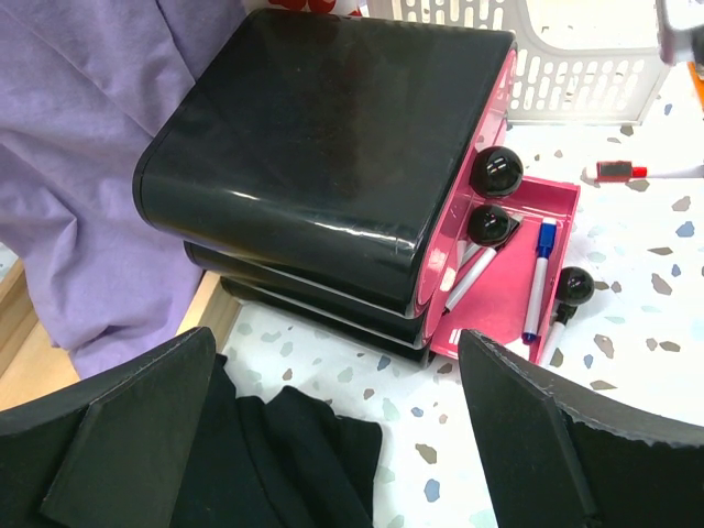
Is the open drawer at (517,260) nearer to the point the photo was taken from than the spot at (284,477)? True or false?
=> false
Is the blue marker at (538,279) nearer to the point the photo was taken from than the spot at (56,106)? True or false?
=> false
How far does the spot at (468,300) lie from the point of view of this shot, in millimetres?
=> 359 mm
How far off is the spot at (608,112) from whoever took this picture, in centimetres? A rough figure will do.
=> 42 cm
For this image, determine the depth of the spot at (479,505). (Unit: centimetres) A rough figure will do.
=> 30 cm
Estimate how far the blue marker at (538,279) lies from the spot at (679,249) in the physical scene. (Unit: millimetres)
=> 130 mm
